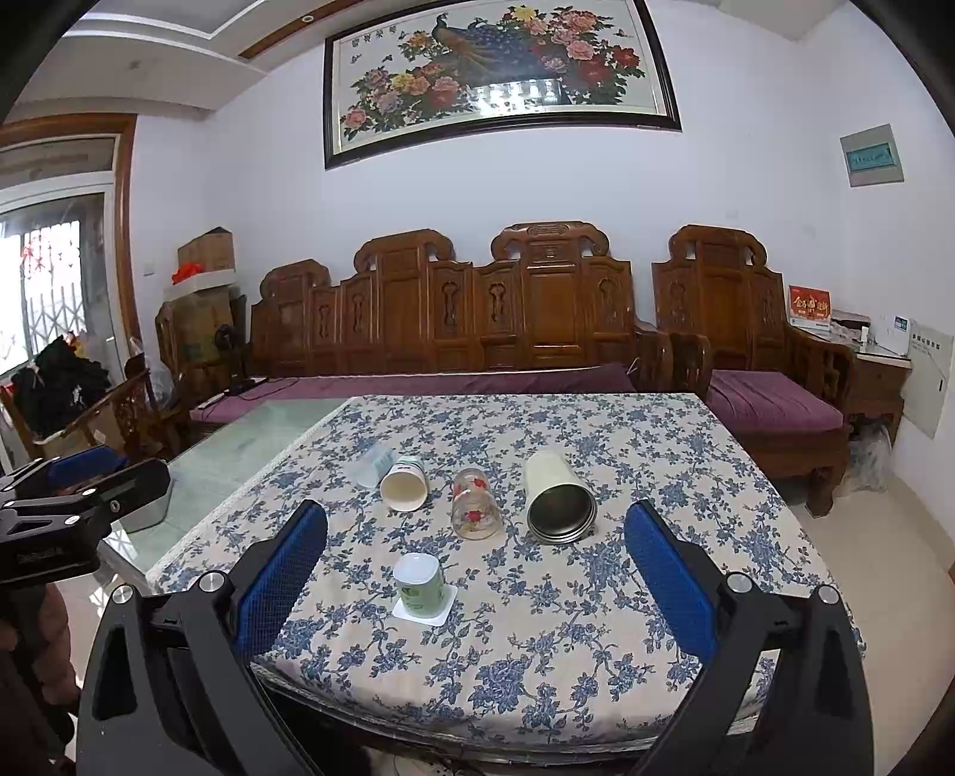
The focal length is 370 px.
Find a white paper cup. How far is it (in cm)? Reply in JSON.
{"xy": [403, 489], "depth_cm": 54.2}
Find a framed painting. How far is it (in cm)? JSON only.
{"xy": [396, 90], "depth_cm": 135.9}
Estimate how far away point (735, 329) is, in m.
1.332
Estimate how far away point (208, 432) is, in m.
1.408
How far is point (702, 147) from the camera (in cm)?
116.1
